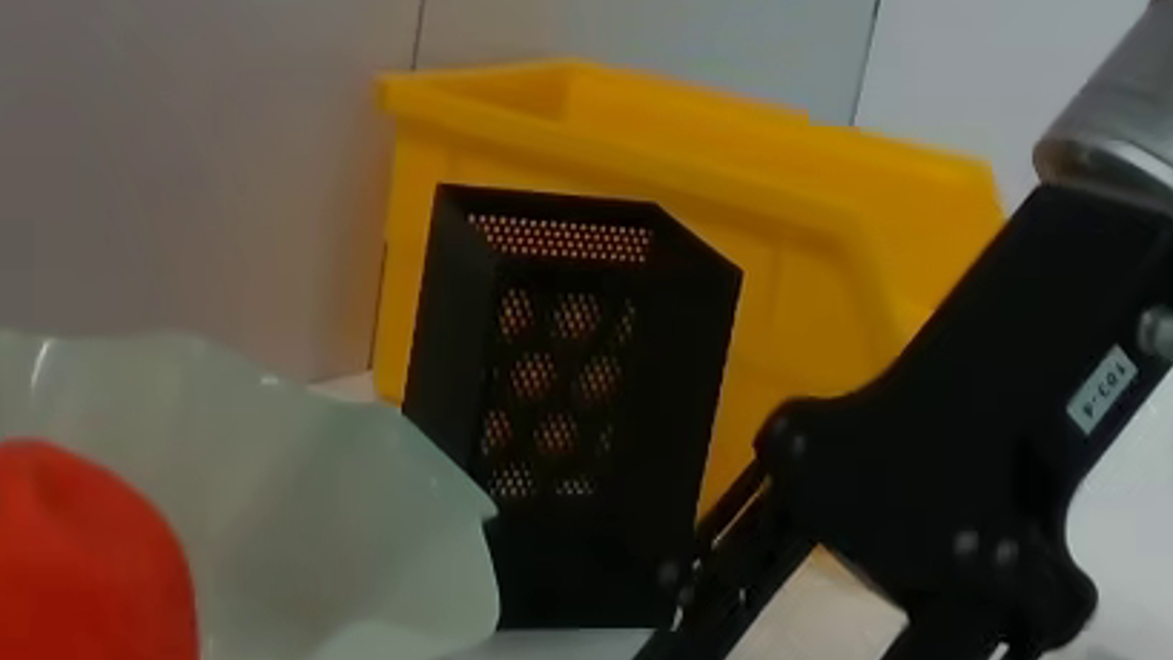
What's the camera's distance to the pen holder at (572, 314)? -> 0.463m
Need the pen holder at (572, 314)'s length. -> 0.131m
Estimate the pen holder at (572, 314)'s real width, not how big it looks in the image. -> 0.092m
